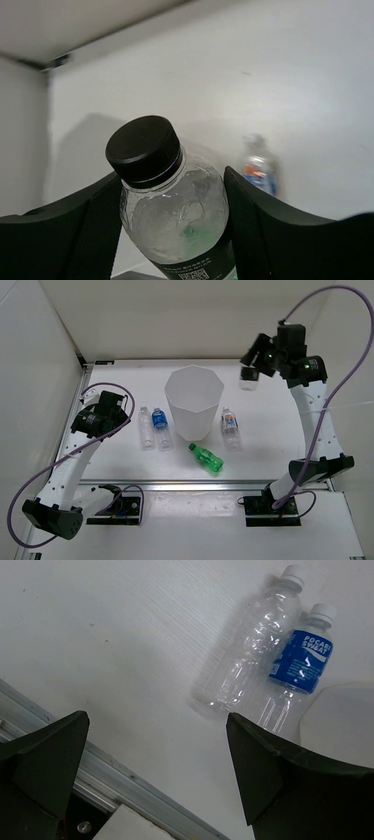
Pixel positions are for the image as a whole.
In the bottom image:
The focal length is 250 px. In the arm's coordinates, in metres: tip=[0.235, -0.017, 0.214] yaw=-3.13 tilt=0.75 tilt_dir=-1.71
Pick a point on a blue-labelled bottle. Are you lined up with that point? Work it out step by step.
Blue-labelled bottle: at (298, 665)
Going straight down, the gripper lands at: (141, 680)
Offset right in the picture ≈ 0.192 m
Offset up in the picture ≈ 0.023 m
Picture right, in the arm's axes = (cos(yaw), sin(yaw)) = (cos(-3.13), sin(-3.13)) = (-1.000, -0.012)
Picture up, in the arm's axes = (-sin(yaw), cos(yaw)) = (0.012, -1.000)
Move = offset right × picture right + offset up × picture up = 0.192 × (-1.000, -0.012) + 0.023 × (0.012, -1.000) = (-0.192, -0.025) m
Goal = tip + move = (0.235, -0.017) + (-0.192, -0.025) = (0.043, -0.042) m
Distance to move = √((-0.192)² + (-0.025)²) = 0.194 m
Lined up (within 0.02 m)? 0.194 ≥ 0.02, so no
